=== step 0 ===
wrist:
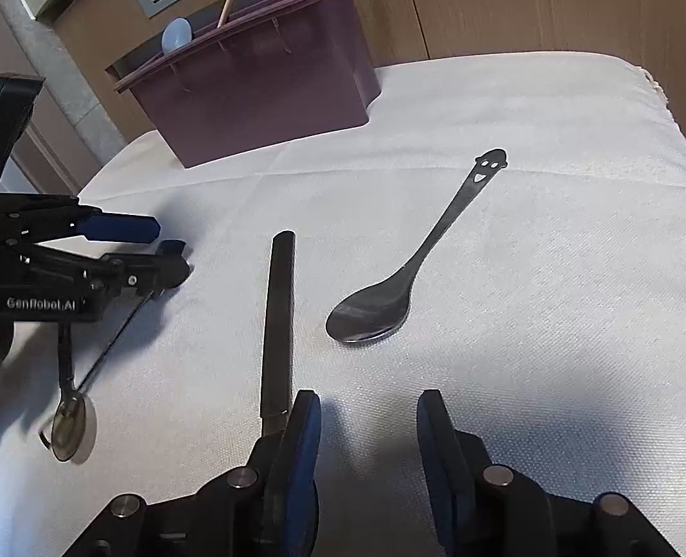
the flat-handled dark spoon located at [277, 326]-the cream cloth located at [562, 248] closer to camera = the cream cloth
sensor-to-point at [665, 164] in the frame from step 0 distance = 14.8 cm
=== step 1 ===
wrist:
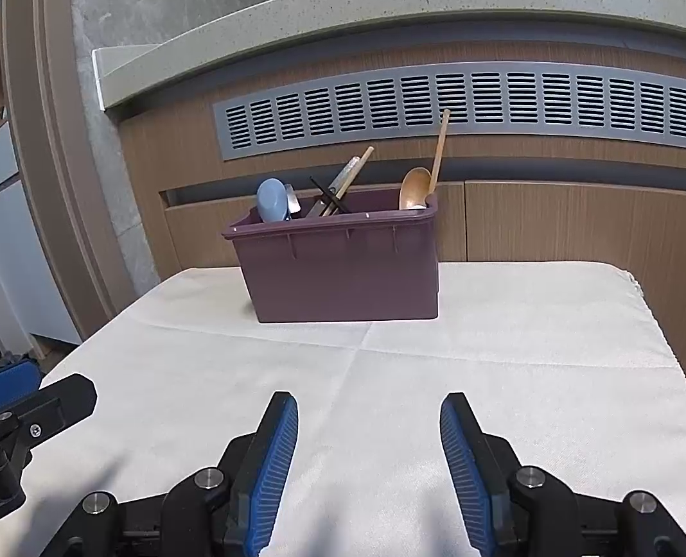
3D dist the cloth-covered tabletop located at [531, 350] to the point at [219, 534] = 28.0 cm
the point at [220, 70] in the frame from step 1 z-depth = 43.8 cm
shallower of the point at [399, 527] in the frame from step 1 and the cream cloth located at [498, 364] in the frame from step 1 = the point at [399, 527] in the frame from step 1
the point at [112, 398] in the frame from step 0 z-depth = 17.6 cm
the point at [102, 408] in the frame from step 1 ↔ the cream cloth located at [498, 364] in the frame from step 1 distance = 33.8 cm
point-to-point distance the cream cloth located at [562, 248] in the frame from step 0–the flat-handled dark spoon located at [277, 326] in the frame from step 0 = 12.3 cm
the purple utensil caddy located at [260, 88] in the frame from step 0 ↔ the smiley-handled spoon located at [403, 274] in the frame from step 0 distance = 17.8 cm
